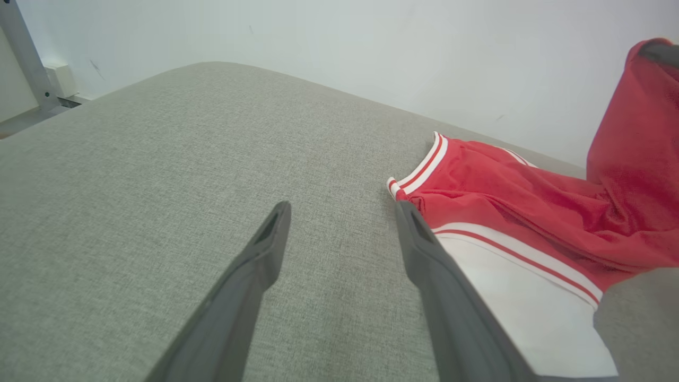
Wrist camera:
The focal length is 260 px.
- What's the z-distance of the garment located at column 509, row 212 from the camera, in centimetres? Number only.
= 21.0
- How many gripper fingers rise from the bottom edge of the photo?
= Two
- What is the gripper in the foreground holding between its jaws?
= Nothing
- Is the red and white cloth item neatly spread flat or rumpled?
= Rumpled, with one part raised
